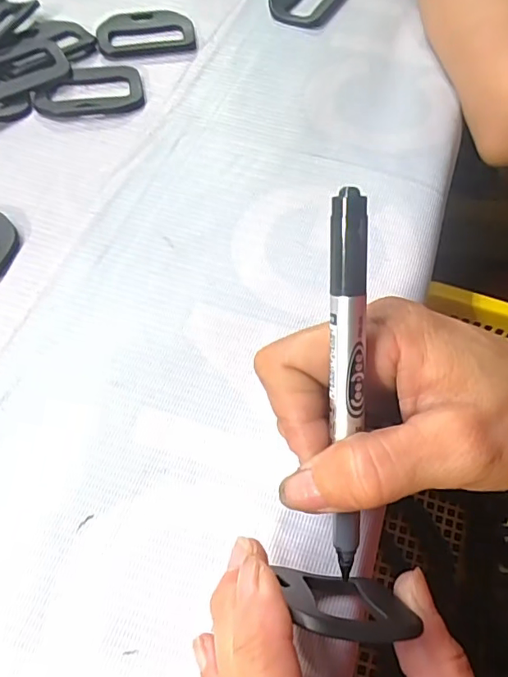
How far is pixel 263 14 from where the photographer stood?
382mm

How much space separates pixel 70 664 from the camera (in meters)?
0.167

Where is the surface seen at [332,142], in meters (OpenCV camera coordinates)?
(0.045, -0.110, 0.308)

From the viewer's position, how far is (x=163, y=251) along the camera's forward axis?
0.266 m

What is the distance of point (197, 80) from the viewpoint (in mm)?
341

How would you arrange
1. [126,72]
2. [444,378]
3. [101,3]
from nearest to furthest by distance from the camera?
[444,378]
[126,72]
[101,3]

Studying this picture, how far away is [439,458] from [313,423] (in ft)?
0.127

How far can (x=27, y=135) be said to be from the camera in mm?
312

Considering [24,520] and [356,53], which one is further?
[356,53]

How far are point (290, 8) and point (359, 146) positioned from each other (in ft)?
0.458

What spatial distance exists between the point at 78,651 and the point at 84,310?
0.139 metres

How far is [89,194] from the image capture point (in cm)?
28.7

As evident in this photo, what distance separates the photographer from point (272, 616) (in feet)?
0.396

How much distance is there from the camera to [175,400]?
22.2cm

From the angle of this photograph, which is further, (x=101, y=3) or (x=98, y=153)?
(x=101, y=3)

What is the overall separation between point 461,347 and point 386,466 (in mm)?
43

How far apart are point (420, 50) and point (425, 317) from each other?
0.898 ft

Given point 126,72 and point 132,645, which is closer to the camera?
point 132,645

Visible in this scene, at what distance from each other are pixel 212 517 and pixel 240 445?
31 mm

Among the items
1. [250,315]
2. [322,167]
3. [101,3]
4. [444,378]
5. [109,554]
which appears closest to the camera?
[444,378]

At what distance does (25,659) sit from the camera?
0.554 ft

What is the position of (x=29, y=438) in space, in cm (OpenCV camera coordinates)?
(-8.9, 4.1, 21.3)

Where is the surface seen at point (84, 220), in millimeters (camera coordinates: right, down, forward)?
(-84, -58, 277)
